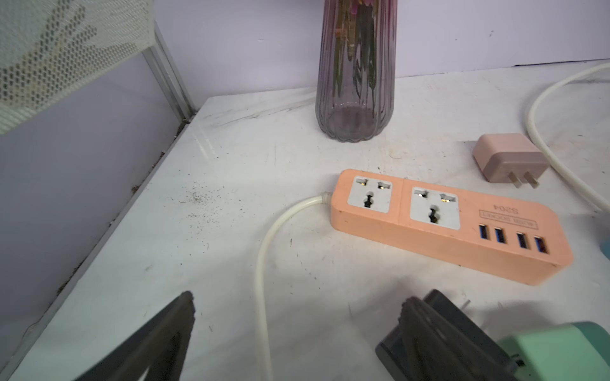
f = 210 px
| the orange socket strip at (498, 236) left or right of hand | right |
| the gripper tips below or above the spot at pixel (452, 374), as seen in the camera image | above |
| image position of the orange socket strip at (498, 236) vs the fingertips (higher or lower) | higher |
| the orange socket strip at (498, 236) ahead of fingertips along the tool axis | 5.9 cm |
